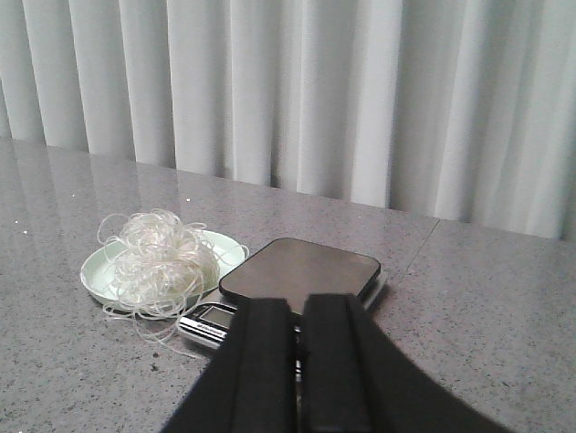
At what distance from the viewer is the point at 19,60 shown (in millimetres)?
1061

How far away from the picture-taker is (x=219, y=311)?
44.5 cm

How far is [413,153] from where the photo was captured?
0.765 m

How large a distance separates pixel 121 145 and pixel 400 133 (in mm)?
675

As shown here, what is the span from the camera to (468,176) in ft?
2.365

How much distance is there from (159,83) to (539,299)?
814 mm

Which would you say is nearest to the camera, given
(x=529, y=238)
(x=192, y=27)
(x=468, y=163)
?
(x=529, y=238)

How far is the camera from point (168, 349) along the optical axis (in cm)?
42.7

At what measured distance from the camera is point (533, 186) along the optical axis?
678mm

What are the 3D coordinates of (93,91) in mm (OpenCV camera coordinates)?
(-449, -288, 1039)

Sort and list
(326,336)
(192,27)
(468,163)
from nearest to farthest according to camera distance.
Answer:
1. (326,336)
2. (468,163)
3. (192,27)

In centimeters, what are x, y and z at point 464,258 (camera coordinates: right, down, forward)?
(23.5, 5.6, 60.4)

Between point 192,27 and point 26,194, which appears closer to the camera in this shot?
point 26,194

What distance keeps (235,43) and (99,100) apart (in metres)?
0.421

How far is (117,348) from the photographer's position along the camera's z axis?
1.399 ft

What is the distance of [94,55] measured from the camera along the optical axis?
1.004 m

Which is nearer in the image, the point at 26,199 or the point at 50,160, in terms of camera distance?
the point at 26,199

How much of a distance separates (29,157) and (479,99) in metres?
0.920

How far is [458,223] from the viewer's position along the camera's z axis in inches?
28.09

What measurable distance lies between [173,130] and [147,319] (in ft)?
1.934

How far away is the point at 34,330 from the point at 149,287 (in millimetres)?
117

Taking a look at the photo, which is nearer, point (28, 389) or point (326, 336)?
point (326, 336)

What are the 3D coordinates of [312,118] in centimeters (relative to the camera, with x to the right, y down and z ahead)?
(4.4, -17.5, 79.9)
